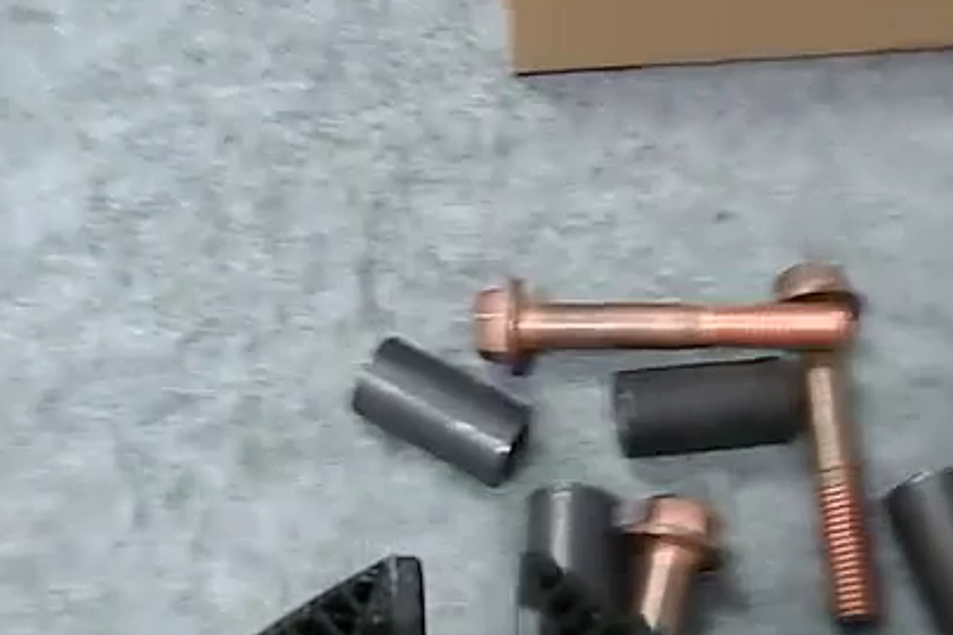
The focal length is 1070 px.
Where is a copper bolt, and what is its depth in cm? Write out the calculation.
Position in the image: (520, 329)
Endpoints: (475, 324), (852, 324)
Size in the image = 852 - 475 = 377 px
True size ≈ 7.3 cm
Depth = focal length · true size / size in the image = 1070 · 7.3 / 377 = 20.7 cm
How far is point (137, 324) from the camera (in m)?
0.24
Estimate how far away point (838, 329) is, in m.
0.20
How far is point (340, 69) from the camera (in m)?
0.27
